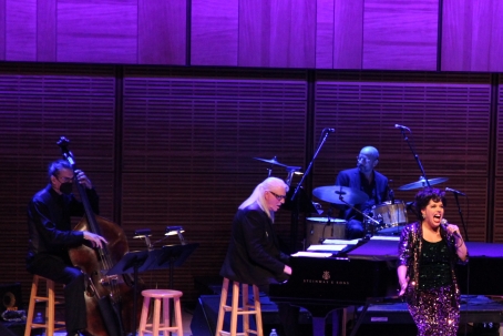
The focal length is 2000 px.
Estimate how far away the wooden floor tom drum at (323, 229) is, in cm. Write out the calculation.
Endpoints: (305, 231), (345, 231)
Actual size ≈ 35.0 cm
Size in the image = 345 − 305 = 40 px
Distance from the camera = focal length × actual size / size in the image = 2000 × 35.0 / 40 = 1750.0 cm
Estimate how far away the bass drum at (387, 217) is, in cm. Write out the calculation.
Endpoints: (371, 216), (407, 216)
Actual size ≈ 30.8 cm
Size in the image = 407 − 371 = 36 px
Distance from the camera = focal length × actual size / size in the image = 2000 × 30.8 / 36 = 1711.1 cm
